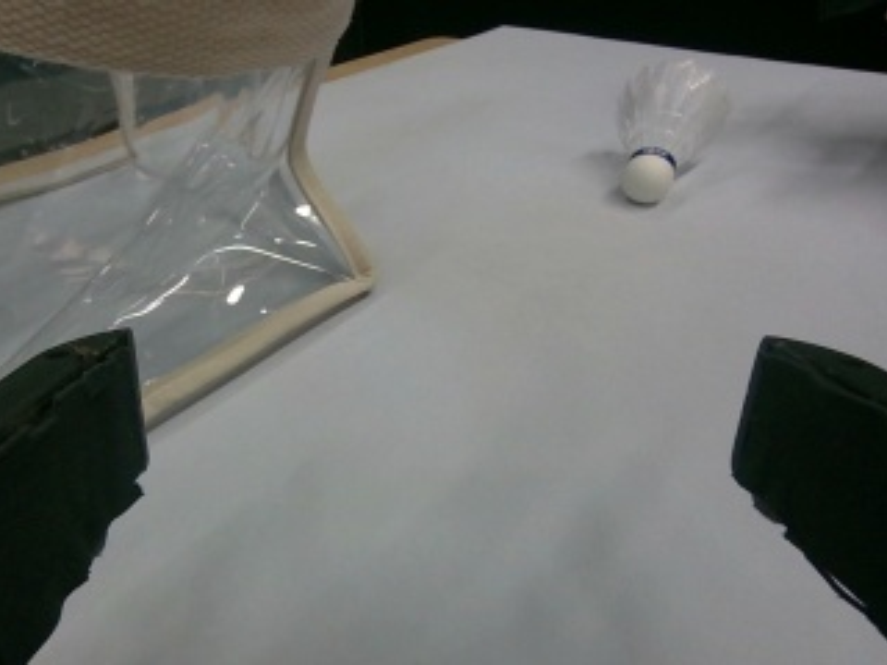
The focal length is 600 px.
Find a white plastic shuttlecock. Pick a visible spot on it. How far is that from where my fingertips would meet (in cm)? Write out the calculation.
Where the fingertips would meet: at (434, 372), depth ≈ 11.4 cm
White plastic shuttlecock: at (674, 103), depth ≈ 32.9 cm
Ahead = object depth − fingertip depth = 32.9 − 11.4 = 21.5 cm
Right of the fingertips ≈ 15.1 cm
Down from the fingertips ≈ -13.4 cm
Distance = √(ahead² + right² + down²) = √(21.5² + 15.1² + (-13.4)²) = 29.5 cm
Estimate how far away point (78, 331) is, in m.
0.25
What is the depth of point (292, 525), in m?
0.17
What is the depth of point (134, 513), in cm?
17.9
